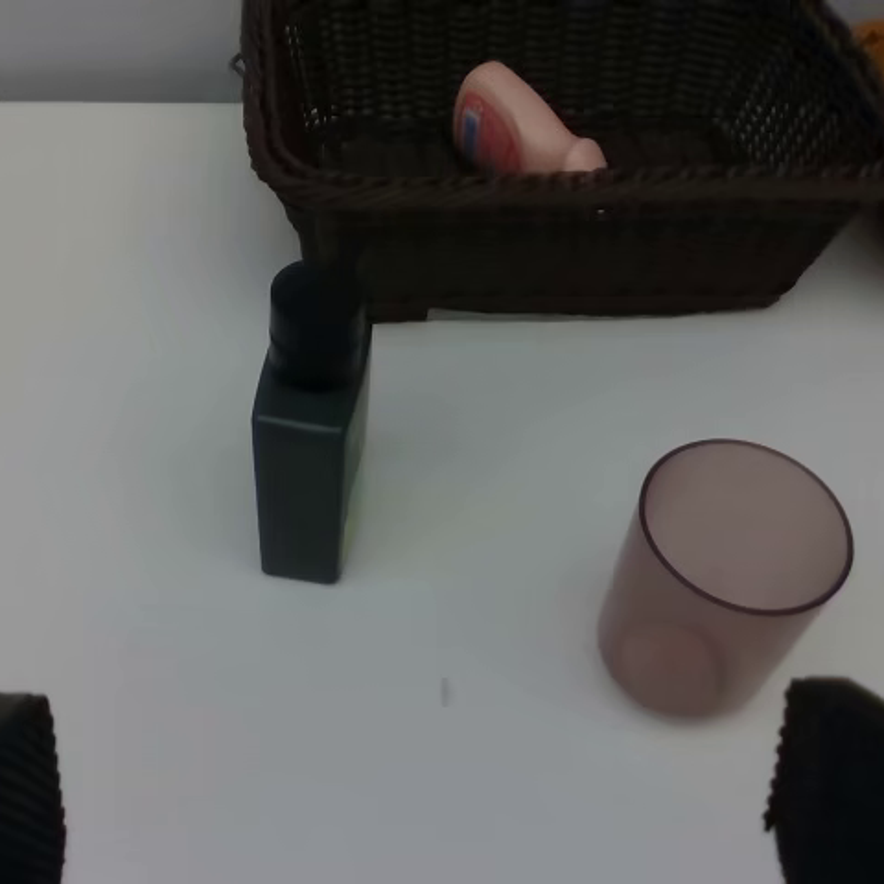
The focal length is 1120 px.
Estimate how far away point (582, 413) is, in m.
0.53
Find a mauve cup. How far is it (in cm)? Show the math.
Position in the image: (735, 553)
Edge pixels: (623, 551), (814, 613)
Apparent size = √((814 - 623)² + (613 - 551)²) = 201 px
Real size ≈ 6.8 cm
Distance = focal length × real size / apparent size = 1120 × 6.8 / 201 = 37.9 cm
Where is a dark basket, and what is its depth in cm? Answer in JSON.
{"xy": [743, 120], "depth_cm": 64.2}
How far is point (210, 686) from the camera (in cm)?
42.9
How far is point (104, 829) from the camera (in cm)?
39.1
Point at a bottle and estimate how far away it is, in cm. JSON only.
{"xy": [314, 382], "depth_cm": 38.2}
